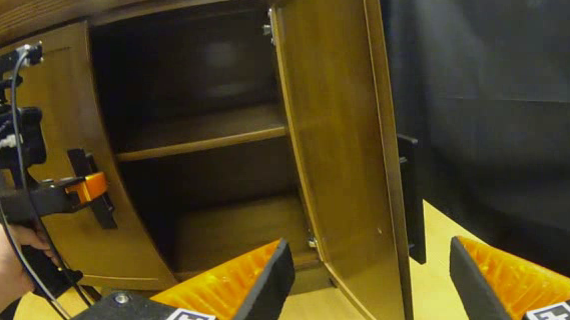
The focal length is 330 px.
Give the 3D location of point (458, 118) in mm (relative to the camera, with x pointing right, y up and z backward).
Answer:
(500, 125, -822)

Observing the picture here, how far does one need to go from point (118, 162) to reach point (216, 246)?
28.0 cm

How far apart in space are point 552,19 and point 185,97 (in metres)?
0.87

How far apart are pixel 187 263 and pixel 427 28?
987 mm

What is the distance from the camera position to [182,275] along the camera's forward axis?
0.54 metres

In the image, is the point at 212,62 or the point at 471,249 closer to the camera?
the point at 471,249

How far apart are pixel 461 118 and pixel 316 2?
30.15 inches

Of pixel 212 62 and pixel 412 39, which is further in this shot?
pixel 412 39

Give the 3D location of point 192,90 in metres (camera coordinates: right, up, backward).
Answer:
(-0.213, 0.165, -0.688)

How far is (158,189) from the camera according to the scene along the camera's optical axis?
78.9 cm

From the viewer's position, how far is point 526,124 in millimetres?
601

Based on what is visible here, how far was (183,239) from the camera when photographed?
2.188 ft

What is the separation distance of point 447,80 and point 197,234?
32.61 inches

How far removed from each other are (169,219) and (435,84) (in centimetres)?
88.1

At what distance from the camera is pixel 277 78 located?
1.375 ft

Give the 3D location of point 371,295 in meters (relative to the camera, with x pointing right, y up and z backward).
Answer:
(0.085, -0.180, -0.328)

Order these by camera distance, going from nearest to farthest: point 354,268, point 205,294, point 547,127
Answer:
point 205,294
point 354,268
point 547,127

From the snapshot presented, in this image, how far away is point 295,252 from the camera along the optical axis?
22.49 inches

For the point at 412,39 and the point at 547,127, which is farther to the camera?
the point at 412,39

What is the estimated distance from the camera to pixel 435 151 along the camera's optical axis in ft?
3.15

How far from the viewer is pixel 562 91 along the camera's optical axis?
0.49 metres

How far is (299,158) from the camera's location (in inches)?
17.25

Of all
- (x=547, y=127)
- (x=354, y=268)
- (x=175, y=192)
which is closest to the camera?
(x=354, y=268)
